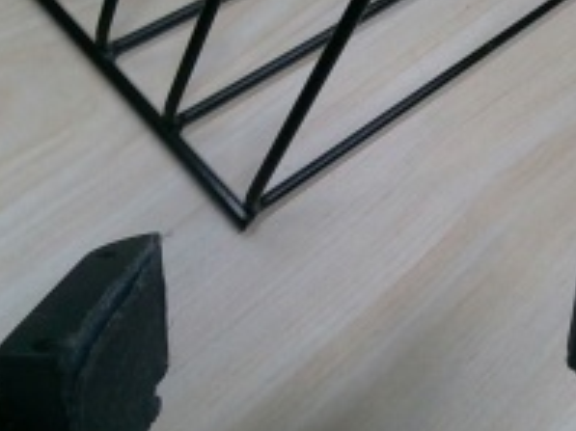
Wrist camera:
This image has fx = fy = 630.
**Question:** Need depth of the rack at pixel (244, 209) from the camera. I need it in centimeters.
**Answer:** 15.9 cm

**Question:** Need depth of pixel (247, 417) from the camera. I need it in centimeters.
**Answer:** 13.8 cm

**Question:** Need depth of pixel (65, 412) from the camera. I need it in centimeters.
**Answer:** 6.7 cm

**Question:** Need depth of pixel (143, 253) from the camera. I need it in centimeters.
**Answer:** 9.0 cm

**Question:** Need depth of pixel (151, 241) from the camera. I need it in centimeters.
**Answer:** 9.3 cm

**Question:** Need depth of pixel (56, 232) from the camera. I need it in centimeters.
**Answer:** 15.5 cm

